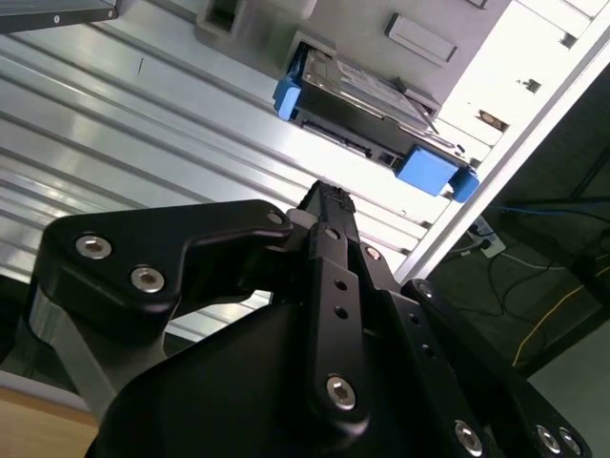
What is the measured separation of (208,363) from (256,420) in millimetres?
13

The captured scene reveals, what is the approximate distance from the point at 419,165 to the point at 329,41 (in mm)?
160

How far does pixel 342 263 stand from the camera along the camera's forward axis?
0.374 feet

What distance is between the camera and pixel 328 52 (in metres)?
0.277

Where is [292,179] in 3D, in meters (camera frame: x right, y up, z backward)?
(-0.012, 0.047, -0.382)

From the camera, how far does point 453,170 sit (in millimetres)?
200

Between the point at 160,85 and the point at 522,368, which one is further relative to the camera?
the point at 522,368

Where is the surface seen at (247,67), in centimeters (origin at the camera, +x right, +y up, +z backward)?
(-4.9, 13.7, -32.5)

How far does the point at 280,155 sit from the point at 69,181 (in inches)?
8.87

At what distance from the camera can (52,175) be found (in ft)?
1.273

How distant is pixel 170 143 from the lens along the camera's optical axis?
1.202 feet

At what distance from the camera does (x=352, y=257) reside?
0.429ft

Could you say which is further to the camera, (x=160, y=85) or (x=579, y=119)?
(x=579, y=119)

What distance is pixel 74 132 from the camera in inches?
14.29

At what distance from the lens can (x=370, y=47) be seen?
30.5cm

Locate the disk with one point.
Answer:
(367,91)

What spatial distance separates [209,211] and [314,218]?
0.050 m

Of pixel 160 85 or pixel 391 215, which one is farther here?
pixel 391 215
